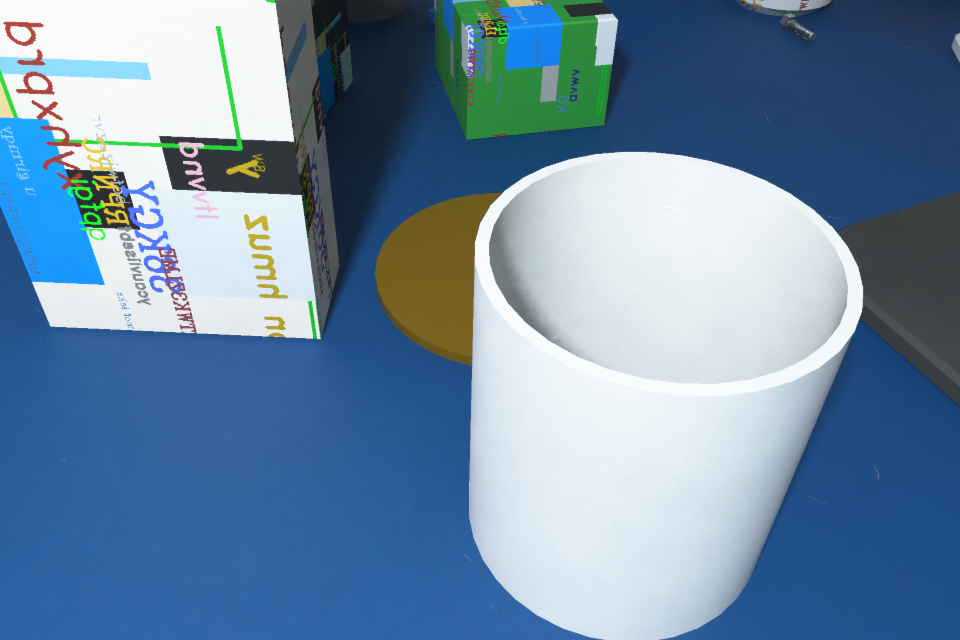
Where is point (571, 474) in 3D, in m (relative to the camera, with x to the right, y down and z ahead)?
(0.019, 0.032, 0.187)

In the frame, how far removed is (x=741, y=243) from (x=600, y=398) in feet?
0.259

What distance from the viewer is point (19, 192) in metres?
0.265

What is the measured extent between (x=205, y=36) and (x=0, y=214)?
170mm

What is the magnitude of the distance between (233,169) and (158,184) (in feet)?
0.078

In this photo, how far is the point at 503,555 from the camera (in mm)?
226

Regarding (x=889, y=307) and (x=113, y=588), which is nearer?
(x=113, y=588)

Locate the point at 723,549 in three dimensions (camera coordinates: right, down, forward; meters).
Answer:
(0.055, 0.052, 0.203)

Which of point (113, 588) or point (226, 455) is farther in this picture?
point (226, 455)

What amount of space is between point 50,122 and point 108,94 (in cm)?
2.1

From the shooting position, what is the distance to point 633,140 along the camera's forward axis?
40.0 centimetres

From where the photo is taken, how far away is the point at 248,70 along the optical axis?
0.235 m

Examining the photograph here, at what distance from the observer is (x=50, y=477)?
0.258m

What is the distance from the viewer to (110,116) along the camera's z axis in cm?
24.6

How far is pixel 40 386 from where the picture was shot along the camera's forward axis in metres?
0.283

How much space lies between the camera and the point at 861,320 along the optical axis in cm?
31.5

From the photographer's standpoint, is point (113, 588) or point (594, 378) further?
point (113, 588)

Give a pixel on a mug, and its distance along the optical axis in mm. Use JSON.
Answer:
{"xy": [628, 456], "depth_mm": 176}
